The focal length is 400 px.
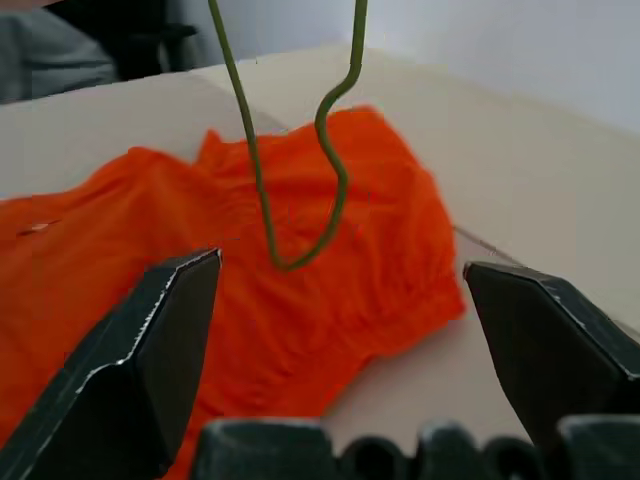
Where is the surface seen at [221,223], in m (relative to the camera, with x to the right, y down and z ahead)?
(-0.072, -0.012, 0.312)

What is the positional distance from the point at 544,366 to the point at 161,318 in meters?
0.067

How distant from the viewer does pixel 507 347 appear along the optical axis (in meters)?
0.081

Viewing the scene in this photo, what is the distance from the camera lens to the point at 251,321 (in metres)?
0.231

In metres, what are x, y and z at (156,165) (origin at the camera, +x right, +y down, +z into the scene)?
(-0.148, -0.069, 0.372)

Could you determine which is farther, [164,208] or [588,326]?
[164,208]

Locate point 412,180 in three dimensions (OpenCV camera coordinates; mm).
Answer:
(79, -46, 317)

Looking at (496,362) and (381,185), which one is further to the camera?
(381,185)

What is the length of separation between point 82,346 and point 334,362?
17.3 cm

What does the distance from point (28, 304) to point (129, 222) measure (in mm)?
90

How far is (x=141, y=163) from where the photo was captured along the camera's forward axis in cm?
38.1

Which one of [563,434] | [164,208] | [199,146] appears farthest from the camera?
[199,146]

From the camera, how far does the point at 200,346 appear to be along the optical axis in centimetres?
8.3

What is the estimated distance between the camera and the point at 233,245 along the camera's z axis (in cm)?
28.8

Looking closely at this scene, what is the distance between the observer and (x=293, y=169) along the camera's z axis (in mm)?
363

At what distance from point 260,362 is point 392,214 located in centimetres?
14.5

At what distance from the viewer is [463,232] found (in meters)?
0.338

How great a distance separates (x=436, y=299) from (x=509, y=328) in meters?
0.170

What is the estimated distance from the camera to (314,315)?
0.769ft

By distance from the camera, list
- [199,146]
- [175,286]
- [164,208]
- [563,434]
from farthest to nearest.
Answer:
[199,146]
[164,208]
[175,286]
[563,434]

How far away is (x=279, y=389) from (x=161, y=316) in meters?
0.159

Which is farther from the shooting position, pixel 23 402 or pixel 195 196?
pixel 195 196

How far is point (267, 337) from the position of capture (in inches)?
8.83
